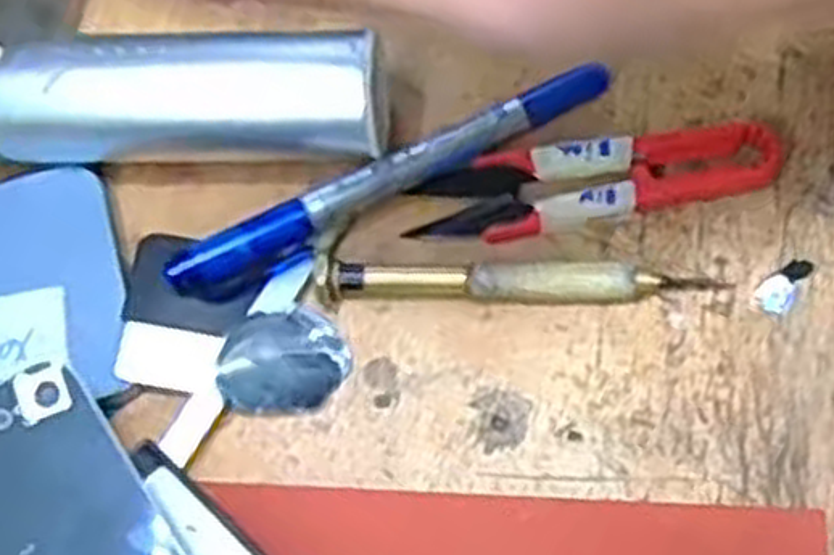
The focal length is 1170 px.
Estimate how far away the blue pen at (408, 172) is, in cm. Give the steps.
Opposite edges: (169, 284), (612, 76)
Real size across the view ≈ 13.2 cm
Size in pixels = √((612 − 169)² + (284 − 76)²) = 489 px
Distance = focal length × real size / size in pixels = 1170 × 13.2 / 489 = 31.6 cm
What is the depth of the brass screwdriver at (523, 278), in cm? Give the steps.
Opposite edges: (321, 281), (725, 284)
Real size across the view ≈ 10.8 cm
Size in pixels = √((725 − 321)² + (284 − 281)²) = 404 px
Distance = focal length × real size / size in pixels = 1170 × 10.8 / 404 = 31.3 cm
